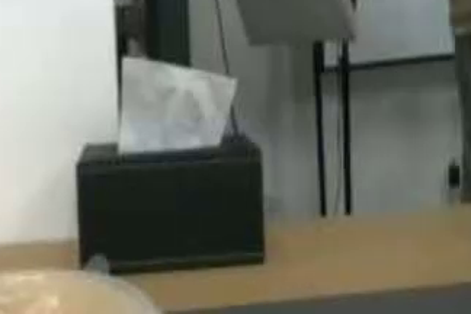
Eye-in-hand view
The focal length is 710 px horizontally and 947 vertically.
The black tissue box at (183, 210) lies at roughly 747mm from the camera.
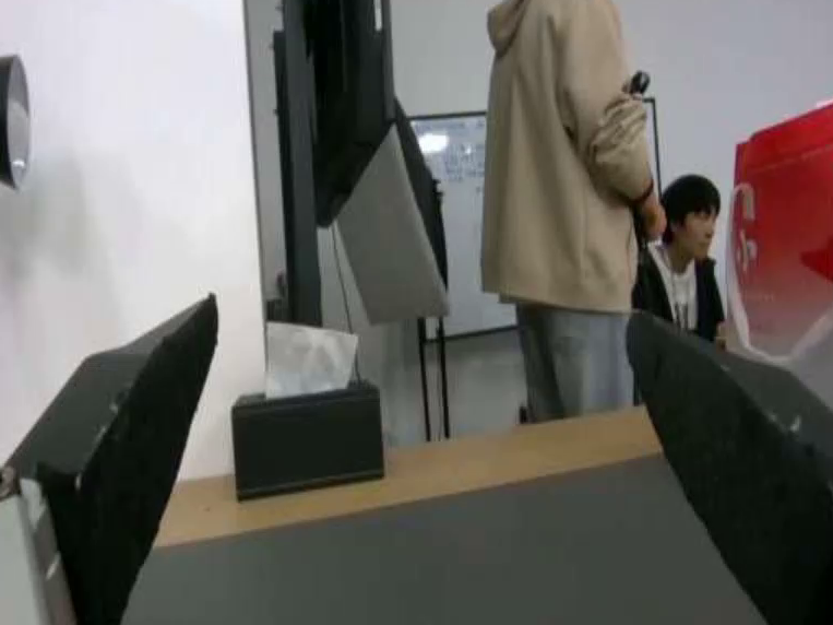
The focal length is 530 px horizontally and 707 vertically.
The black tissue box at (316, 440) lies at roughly 706mm from the camera.
